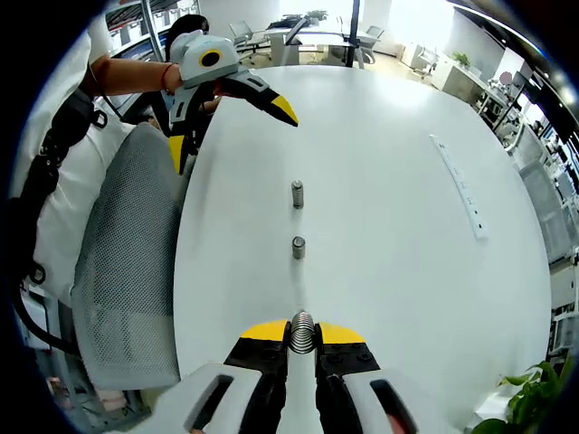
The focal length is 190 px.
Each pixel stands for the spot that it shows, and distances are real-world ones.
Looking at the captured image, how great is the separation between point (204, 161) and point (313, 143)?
0.220 m

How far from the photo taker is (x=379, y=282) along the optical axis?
0.247 m

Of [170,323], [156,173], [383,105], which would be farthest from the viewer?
[383,105]

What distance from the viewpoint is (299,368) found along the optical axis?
0.206m

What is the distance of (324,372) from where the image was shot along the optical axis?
0.062 metres

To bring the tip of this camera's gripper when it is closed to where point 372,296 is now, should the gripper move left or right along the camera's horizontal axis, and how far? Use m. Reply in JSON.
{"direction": "right", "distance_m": 0.099}

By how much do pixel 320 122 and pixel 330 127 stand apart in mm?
28

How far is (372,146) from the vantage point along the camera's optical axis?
0.345m

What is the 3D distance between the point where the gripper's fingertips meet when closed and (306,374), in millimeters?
150

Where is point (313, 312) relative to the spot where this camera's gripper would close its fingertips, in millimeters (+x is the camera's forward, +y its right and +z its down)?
(109, 16, 44)

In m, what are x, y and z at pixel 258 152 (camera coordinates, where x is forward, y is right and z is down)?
(0.338, -0.075, -0.151)

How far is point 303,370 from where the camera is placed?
0.205m

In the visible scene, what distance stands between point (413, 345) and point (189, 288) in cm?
34.6

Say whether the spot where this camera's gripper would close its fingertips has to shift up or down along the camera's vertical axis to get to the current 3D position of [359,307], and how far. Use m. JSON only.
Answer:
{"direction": "down", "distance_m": 0.042}

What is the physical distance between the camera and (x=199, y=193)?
307mm

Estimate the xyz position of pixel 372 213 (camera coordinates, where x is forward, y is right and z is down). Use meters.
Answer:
(0.287, 0.118, -0.028)

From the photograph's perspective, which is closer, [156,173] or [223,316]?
[223,316]

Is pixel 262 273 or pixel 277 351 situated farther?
pixel 262 273

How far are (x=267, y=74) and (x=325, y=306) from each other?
70.7 cm

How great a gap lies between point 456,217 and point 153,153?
23.24 inches

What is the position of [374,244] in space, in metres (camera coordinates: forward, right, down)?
(0.268, 0.114, 0.020)

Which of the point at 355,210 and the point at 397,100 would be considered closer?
the point at 355,210

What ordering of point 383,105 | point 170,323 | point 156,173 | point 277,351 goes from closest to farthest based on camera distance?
1. point 277,351
2. point 170,323
3. point 156,173
4. point 383,105

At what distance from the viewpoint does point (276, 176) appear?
1.033 ft

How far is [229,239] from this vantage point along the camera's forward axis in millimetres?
274

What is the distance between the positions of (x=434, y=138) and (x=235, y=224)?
20.61 inches

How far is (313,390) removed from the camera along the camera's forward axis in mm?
193
